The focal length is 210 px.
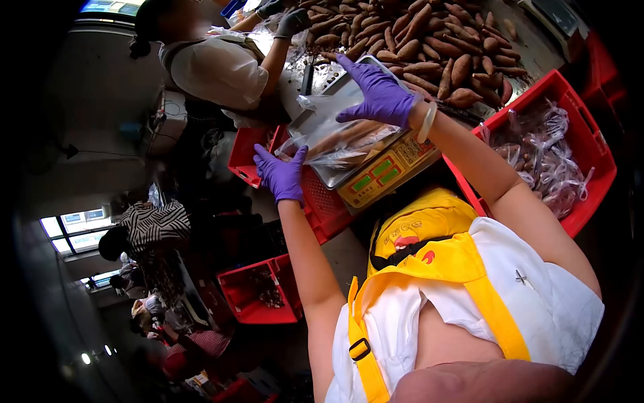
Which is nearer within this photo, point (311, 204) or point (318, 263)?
point (318, 263)

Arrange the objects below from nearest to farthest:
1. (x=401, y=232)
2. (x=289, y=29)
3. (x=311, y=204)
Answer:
(x=401, y=232) < (x=289, y=29) < (x=311, y=204)

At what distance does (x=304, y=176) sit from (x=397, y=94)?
31.91 inches

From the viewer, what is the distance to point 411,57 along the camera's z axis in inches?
19.39

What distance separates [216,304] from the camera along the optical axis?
1296 millimetres

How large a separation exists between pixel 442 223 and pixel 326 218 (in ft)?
2.094

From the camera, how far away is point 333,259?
1.677 metres

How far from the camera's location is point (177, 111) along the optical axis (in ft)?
4.266

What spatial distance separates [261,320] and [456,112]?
1934 millimetres

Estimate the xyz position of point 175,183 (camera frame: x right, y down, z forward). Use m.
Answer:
(-1.463, -0.166, 1.496)

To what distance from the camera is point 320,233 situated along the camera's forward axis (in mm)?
938

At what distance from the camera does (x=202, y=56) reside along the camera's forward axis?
0.359 metres

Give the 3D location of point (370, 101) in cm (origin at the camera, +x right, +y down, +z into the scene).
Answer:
(5.6, -15.1, 28.2)

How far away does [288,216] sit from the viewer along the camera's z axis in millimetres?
395

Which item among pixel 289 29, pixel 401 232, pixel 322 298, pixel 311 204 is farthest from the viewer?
pixel 311 204

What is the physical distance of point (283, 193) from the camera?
1.279 feet

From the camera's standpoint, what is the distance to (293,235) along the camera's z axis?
1.274ft

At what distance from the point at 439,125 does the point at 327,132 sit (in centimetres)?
32.7

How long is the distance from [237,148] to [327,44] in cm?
125.4

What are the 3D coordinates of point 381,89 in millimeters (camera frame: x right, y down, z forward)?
(72, -167, 268)

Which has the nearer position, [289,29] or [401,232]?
[401,232]

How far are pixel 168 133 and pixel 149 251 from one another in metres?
1.052
